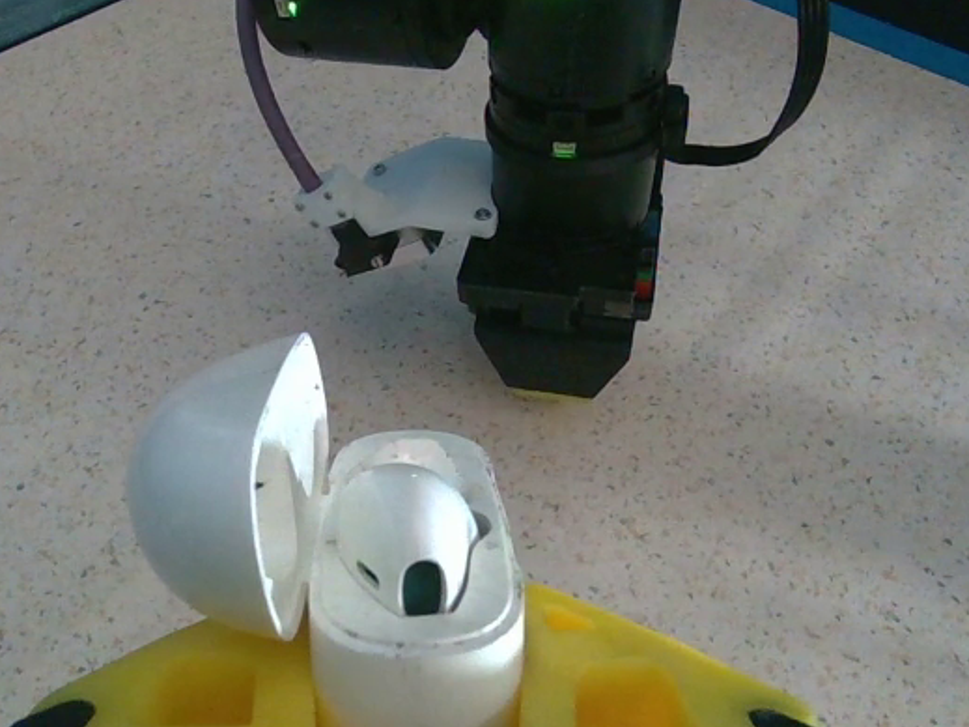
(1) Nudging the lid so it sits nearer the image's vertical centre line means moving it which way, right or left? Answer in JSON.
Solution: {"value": "right"}
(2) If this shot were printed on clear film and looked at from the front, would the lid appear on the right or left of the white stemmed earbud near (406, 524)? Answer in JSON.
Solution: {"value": "left"}
